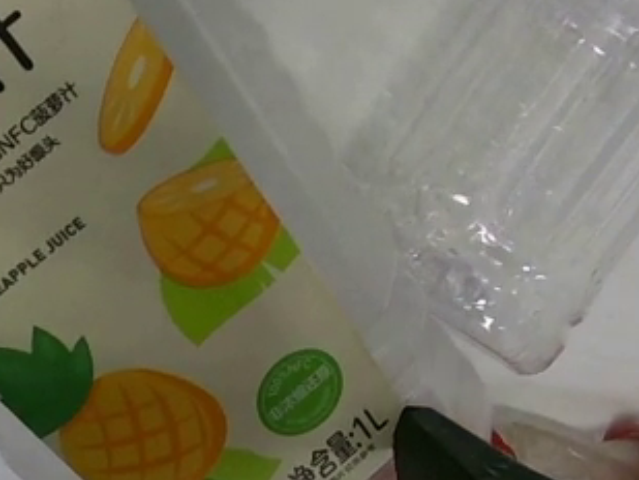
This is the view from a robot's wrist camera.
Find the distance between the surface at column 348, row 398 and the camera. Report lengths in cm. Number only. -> 13.8
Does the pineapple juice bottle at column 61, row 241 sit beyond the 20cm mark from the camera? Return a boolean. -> false
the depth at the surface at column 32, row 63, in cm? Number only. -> 10.7
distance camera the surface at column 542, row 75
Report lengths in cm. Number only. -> 24.2
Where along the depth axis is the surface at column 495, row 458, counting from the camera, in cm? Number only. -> 11.5
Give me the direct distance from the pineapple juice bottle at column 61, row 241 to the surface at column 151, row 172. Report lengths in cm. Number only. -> 1.6
